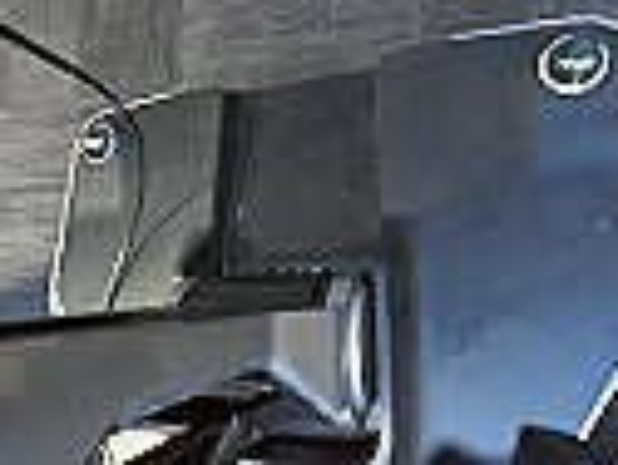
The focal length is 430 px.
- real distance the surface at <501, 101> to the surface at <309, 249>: 242 millimetres.
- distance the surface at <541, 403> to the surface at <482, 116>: 261 millimetres.
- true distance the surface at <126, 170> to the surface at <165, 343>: 442 millimetres.
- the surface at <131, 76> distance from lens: 919 millimetres.
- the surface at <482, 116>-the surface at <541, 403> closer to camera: The surface at <541, 403>.
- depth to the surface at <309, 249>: 472 millimetres.
